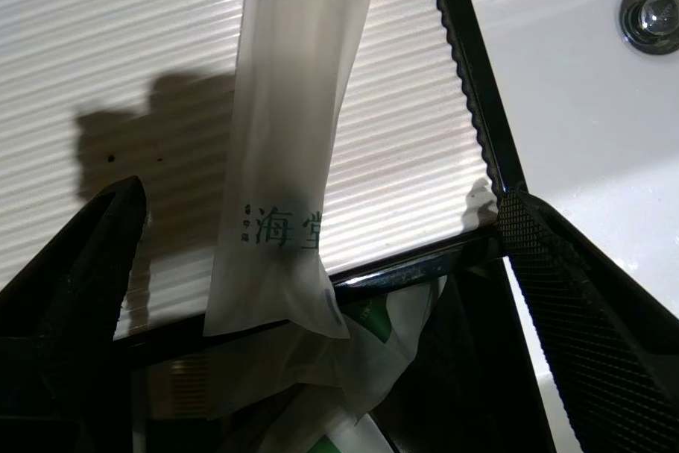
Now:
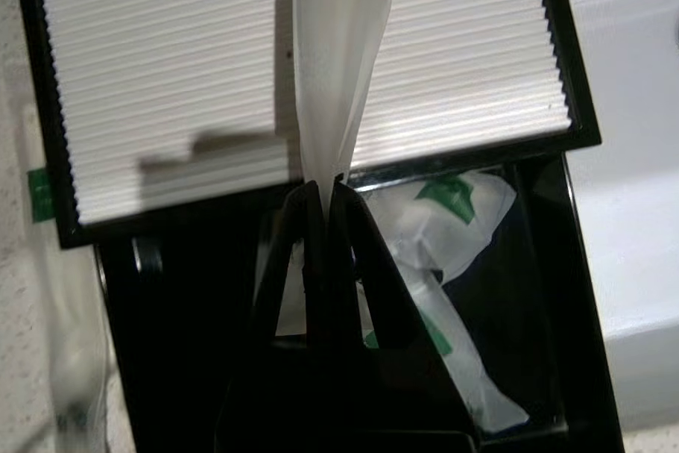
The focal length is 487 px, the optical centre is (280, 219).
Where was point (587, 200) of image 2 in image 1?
hidden
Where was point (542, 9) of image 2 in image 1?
[452, 63]
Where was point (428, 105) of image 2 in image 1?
hidden
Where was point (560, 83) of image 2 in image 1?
[483, 165]
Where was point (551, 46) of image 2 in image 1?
[467, 114]
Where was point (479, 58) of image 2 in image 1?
[376, 139]
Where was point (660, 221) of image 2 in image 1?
[614, 232]
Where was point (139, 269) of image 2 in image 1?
out of view
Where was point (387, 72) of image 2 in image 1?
hidden
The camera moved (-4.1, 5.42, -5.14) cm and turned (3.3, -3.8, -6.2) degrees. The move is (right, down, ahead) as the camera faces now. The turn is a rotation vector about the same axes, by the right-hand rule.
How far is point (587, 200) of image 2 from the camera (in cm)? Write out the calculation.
Match in image 1: hidden, so can't triangulate
Depth: about 38.3 cm
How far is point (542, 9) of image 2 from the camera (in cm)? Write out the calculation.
Match in image 1: (452, 63)
Lens distortion: small
Corrected for the turn = (452, 63) rotated by (-3.3, 3.8, 6.2) degrees = (501, 111)
Shift in y = 111 - 9 = 102 px
Pixels from centre = 111 - 219 = -108 px
Depth = (focal length * move down - pixels from centre * move ahead) / shift = (487 * 5.42 - (-108) * (-5.14)) / 102 = (2639.54 - 555.12) / 102 = 2084.42 / 102 = 20.4 cm
